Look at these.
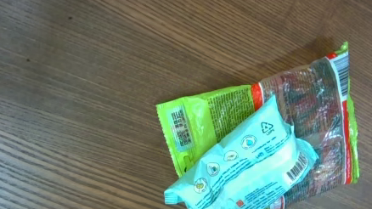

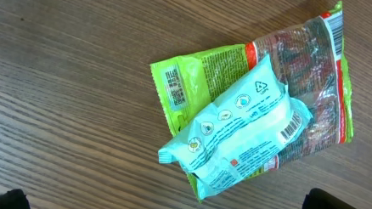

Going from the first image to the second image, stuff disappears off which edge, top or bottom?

top

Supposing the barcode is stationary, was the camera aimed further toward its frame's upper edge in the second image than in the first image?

no

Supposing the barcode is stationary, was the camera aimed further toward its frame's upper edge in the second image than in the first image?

no

